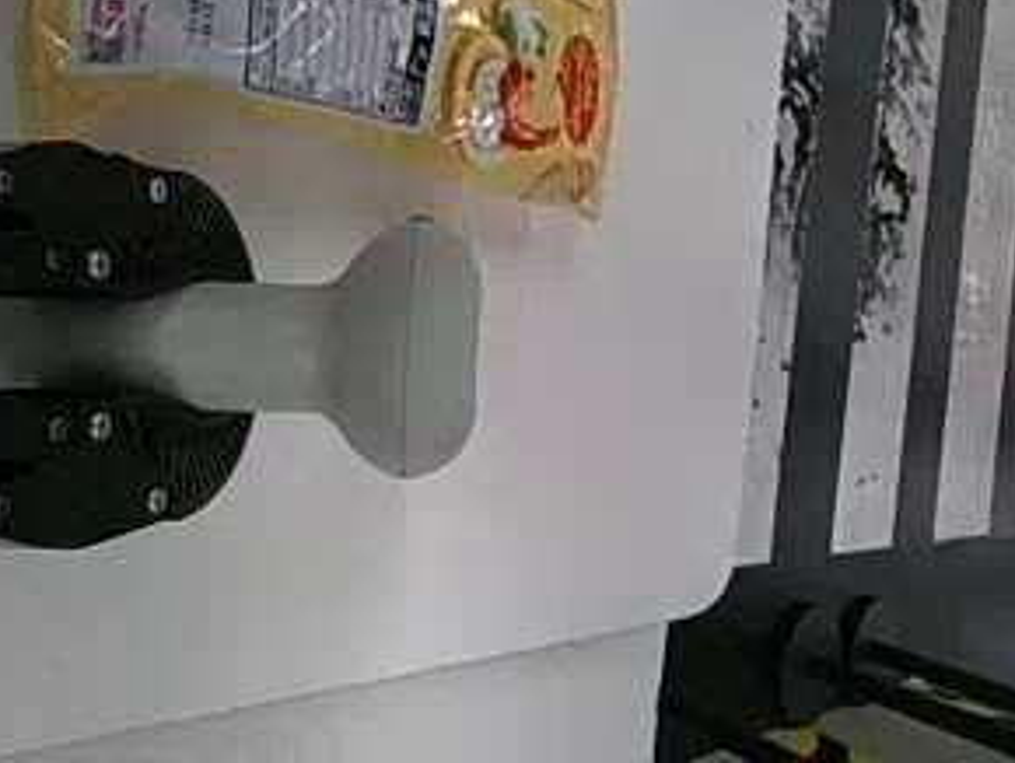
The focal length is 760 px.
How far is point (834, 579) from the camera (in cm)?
217.8
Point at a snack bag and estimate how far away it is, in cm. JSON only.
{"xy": [411, 36], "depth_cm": 26.5}
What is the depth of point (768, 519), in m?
1.93
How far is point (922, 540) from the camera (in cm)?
255.3
